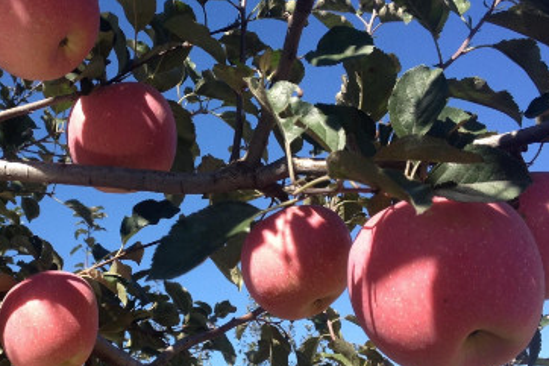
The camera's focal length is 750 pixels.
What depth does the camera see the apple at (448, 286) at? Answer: 0.35 metres
